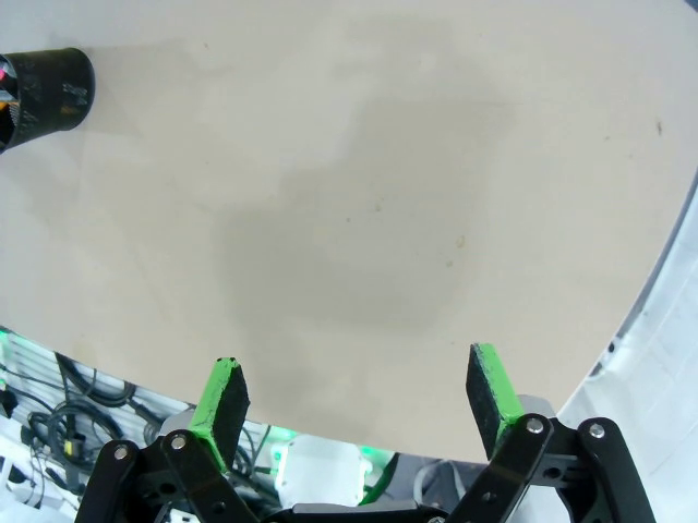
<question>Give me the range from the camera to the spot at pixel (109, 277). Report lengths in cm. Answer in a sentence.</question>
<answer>From the viewpoint of this photo, the spot at pixel (109, 277) is 35.7cm away.</answer>
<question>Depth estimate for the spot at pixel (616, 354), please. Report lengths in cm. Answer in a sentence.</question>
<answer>The estimated depth of the spot at pixel (616, 354) from the camera is 132.5cm.</answer>
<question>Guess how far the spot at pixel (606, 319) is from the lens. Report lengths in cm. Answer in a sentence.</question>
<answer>Relative to the camera, the spot at pixel (606, 319) sits at a depth of 36.2cm.</answer>
